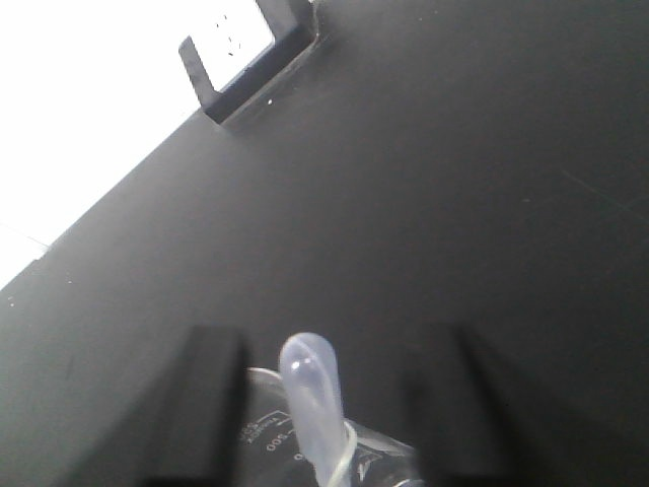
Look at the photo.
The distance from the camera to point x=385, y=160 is 30.2 centimetres.
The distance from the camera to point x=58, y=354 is 50.4 centimetres.
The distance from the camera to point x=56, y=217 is 74.0 centimetres.
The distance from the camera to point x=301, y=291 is 29.1 centimetres.
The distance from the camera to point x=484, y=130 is 25.8 centimetres.
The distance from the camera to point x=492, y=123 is 25.7 centimetres.
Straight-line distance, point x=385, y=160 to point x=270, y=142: 15.4 centimetres.
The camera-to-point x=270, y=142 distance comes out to 42.8 centimetres.
